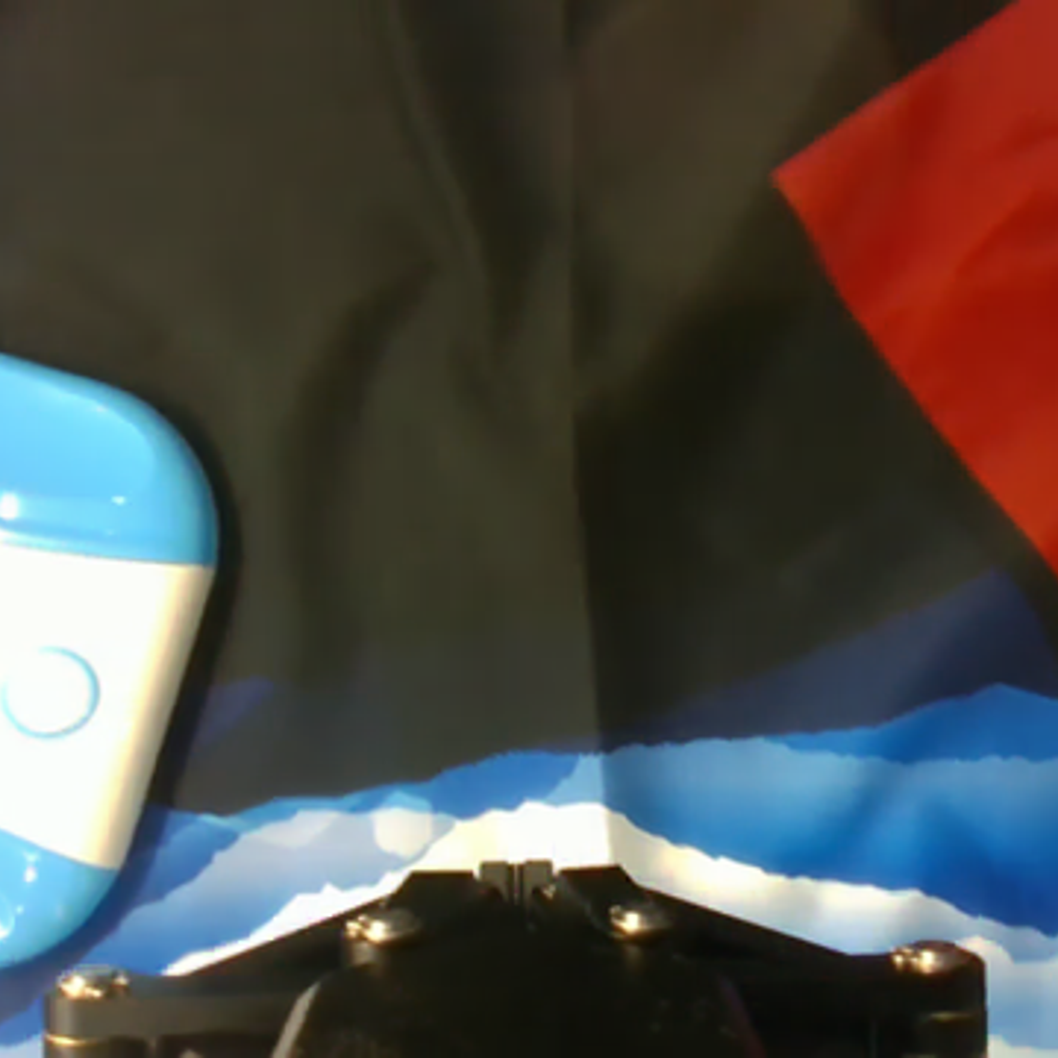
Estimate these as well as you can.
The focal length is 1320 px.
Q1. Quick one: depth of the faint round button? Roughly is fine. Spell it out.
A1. Three hundred seventy millimetres.

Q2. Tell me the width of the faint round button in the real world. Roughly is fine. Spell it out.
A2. Twenty-six millimetres.

